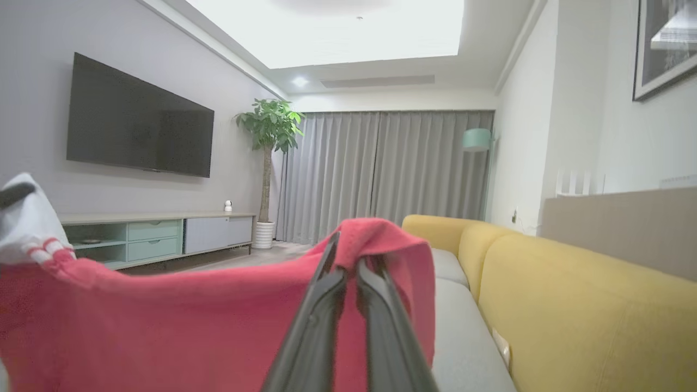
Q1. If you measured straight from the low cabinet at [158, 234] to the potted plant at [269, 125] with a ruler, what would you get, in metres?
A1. 1.839 metres

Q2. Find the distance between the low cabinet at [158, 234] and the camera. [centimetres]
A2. 210.9 centimetres

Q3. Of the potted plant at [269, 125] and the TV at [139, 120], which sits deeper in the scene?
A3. The potted plant

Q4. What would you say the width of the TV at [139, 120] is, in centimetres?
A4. 70.2 centimetres

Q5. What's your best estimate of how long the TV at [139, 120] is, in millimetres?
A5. 1189 millimetres

